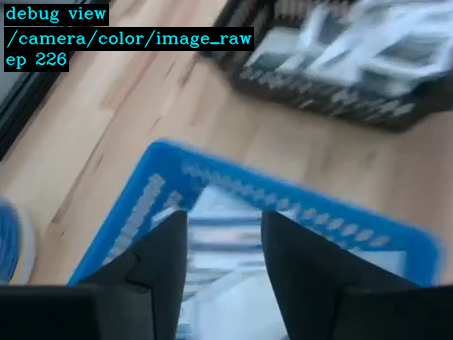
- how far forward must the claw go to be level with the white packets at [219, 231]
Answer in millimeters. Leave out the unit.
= 70
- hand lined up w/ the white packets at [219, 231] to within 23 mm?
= no
